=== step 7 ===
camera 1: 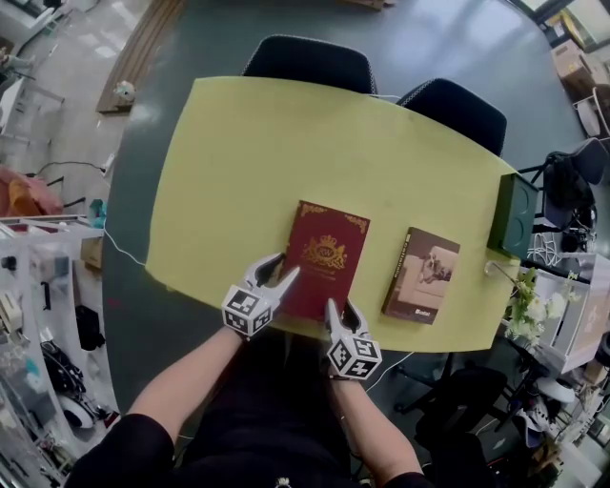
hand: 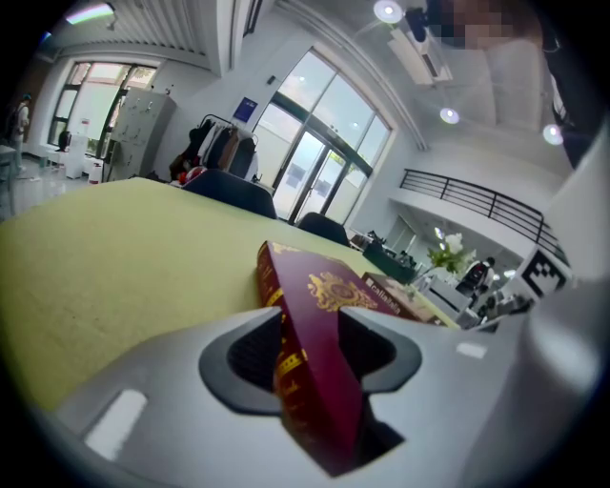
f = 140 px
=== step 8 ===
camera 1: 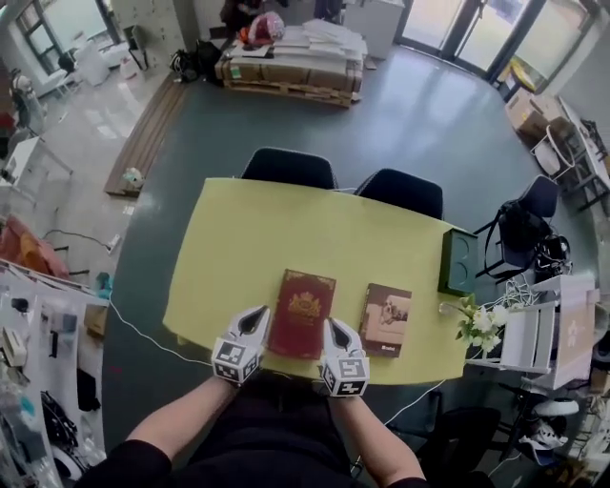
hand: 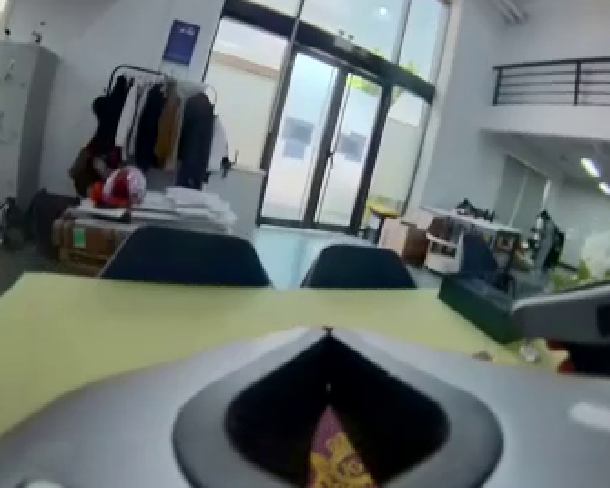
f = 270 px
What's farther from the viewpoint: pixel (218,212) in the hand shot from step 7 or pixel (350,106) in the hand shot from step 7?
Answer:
Pixel (350,106) in the hand shot from step 7.
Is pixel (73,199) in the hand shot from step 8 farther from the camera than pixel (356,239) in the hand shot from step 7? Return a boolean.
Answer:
False
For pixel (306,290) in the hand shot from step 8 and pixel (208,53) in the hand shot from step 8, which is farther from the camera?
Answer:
Pixel (208,53) in the hand shot from step 8.
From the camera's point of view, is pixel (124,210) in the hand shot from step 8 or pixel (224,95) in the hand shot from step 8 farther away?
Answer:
Pixel (224,95) in the hand shot from step 8.
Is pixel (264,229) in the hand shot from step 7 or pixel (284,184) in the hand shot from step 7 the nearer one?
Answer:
Pixel (264,229) in the hand shot from step 7.
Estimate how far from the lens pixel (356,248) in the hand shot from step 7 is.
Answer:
3.4 metres.
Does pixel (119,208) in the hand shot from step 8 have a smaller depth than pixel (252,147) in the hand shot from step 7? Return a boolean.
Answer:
True
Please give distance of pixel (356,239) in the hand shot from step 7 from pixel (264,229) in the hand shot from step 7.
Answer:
3.6 metres.
